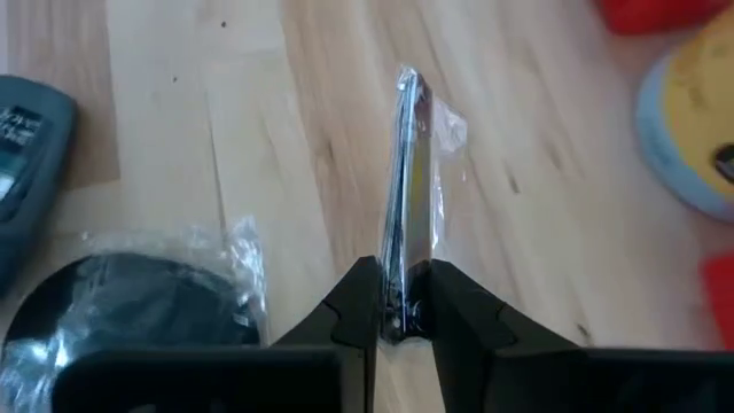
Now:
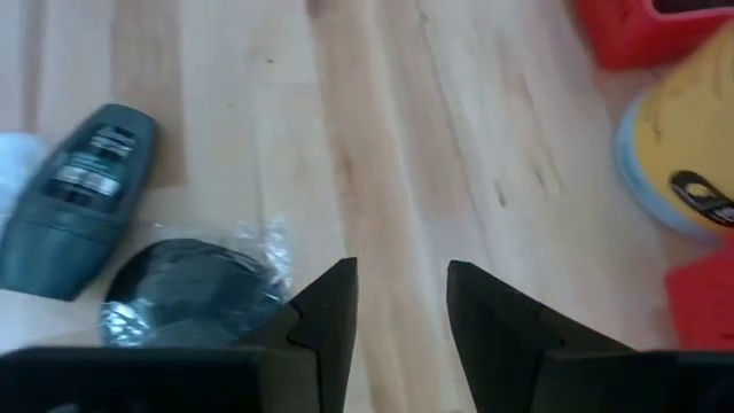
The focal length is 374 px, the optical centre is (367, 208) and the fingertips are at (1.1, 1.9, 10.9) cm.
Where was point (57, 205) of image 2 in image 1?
out of view
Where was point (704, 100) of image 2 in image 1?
out of view
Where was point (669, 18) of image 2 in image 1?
out of view
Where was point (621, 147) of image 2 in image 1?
[644, 122]
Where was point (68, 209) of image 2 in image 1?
out of view
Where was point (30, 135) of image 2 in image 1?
out of view
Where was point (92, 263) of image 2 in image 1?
out of view
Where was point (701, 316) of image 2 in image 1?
out of view
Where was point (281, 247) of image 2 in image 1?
[250, 257]
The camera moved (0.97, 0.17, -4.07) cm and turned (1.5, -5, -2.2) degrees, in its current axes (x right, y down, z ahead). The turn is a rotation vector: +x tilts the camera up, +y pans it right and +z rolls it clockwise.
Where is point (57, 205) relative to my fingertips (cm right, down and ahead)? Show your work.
Match in image 1: out of view, so can't triangulate
Depth by eye ≈ 17.3 cm
Right of the camera ≈ -14.5 cm
Down from the camera ≈ -0.1 cm
Offset = (right, down, depth) − fingertips = (-14.5, -0.1, 17.3) − (1.1, 1.9, 10.9) = (-15.6, -2.0, 6.4) cm
Would the fingertips close on that exact spot? no
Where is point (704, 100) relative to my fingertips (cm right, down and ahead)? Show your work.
Match in image 1: out of view, so can't triangulate
Depth by eye ≈ 16.2 cm
Right of the camera ≈ 14.8 cm
Down from the camera ≈ -4.8 cm
Offset = (right, down, depth) − fingertips = (14.8, -4.8, 16.2) − (1.1, 1.9, 10.9) = (13.7, -6.7, 5.3) cm
Would the fingertips close on that exact spot? no
